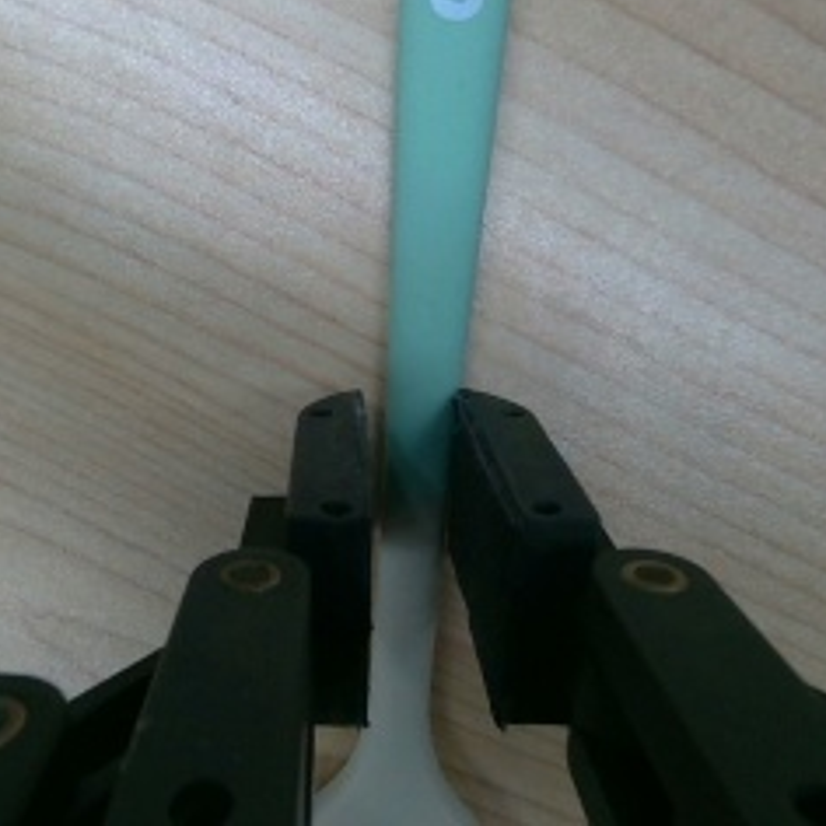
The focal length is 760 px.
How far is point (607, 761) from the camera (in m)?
0.068
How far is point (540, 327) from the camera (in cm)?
11.1
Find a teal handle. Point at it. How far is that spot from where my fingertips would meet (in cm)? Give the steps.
Where the fingertips would meet: pixel (405, 450), depth ≈ 11.2 cm
Teal handle: pixel (446, 180), depth ≈ 8.9 cm
Forward = object depth - fingertip depth = 8.9 - 11.2 = -2.3 cm
Right of the fingertips ≈ 0.3 cm
Down from the fingertips ≈ -3.3 cm
Straight-line distance = √(forward² + right² + down²) = √((-2.3)² + 0.3² + (-3.3)²) = 4.0 cm
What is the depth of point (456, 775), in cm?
11.6
